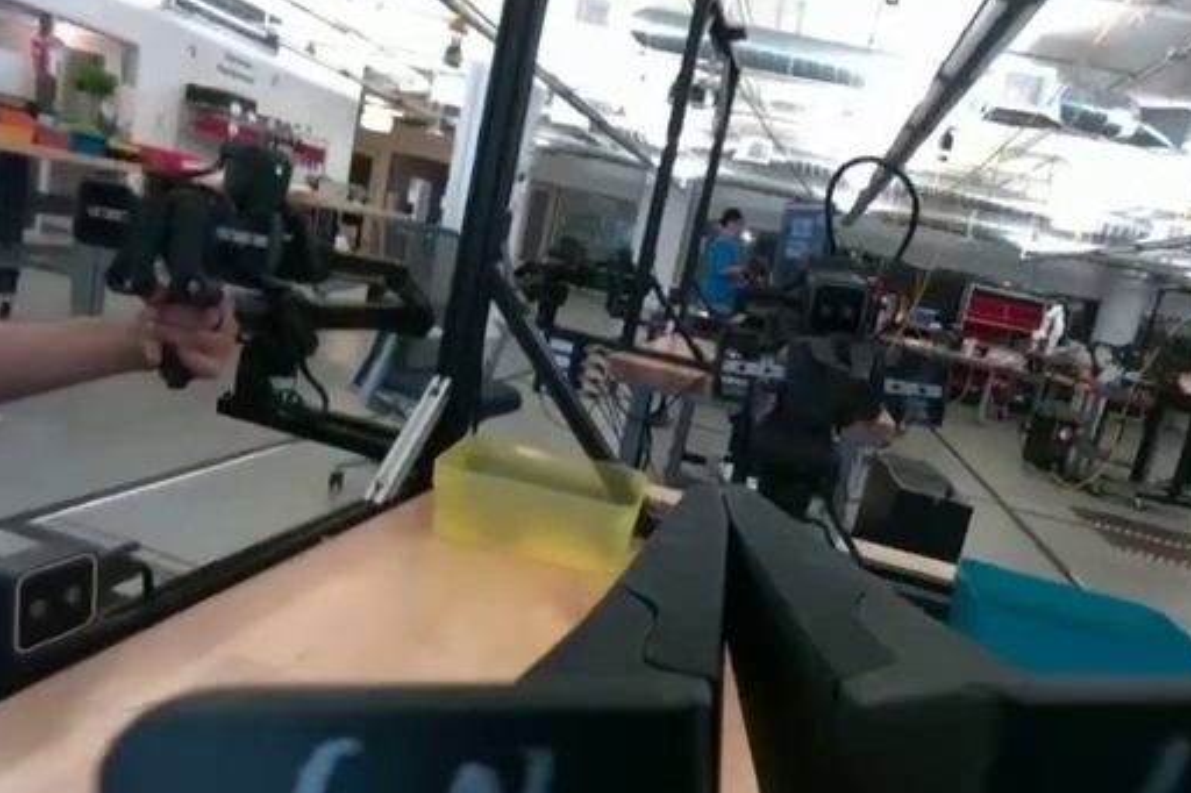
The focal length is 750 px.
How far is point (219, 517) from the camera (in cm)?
240.4
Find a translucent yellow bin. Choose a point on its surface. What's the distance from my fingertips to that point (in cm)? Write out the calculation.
Where the fingertips would meet: at (733, 516), depth ≈ 10.9 cm
Translucent yellow bin: at (536, 505), depth ≈ 65.1 cm
Forward = object depth − fingertip depth = 65.1 − 10.9 = 54.2 cm
Right of the fingertips ≈ -11.8 cm
Down from the fingertips ≈ 8.3 cm
Total distance = √(forward² + right² + down²) = √(54.2² + (-11.8)² + 8.3²) = 56.1 cm
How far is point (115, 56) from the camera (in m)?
3.922
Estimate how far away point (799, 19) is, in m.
4.487
